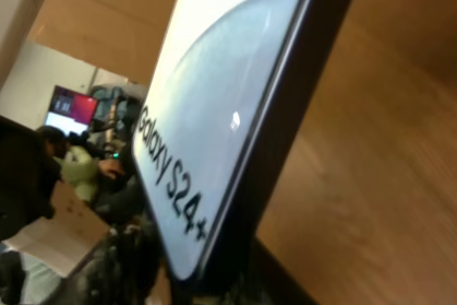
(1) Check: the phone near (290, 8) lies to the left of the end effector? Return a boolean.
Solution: False
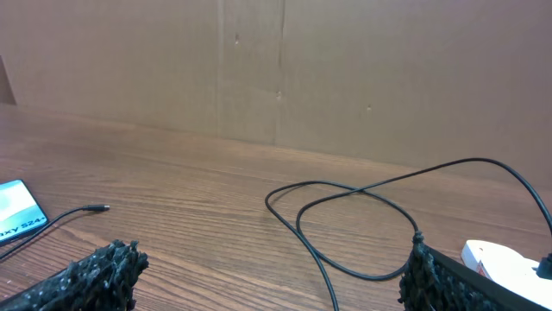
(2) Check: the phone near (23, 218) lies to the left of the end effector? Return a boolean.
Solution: True
